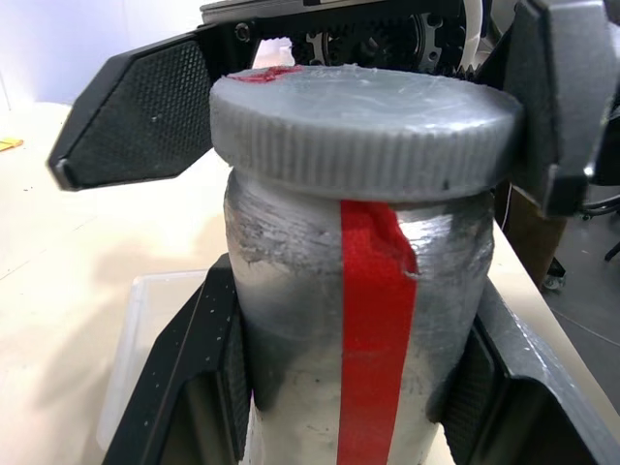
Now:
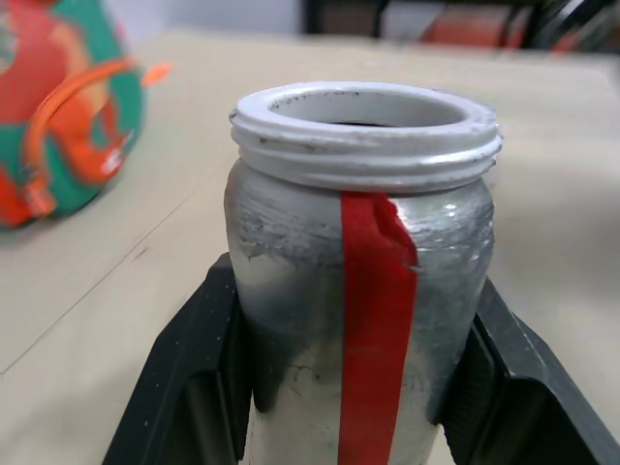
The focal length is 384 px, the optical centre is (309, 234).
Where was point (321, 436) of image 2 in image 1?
moved
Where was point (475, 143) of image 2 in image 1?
moved
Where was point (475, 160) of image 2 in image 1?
moved
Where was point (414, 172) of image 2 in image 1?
moved
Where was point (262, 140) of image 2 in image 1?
moved
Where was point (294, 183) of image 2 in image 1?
moved
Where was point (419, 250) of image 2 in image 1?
moved
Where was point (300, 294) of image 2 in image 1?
on the gripper
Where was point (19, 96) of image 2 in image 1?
out of view
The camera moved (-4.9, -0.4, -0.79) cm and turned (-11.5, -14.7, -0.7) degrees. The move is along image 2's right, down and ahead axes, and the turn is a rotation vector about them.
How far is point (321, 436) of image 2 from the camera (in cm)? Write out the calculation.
Same point in image 1: it moved, so can't triangulate
Depth by eye ~ 6.7 cm
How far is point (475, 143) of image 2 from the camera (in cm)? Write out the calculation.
Same point in image 1: it moved, so can't triangulate
Depth by eye ~ 5.6 cm
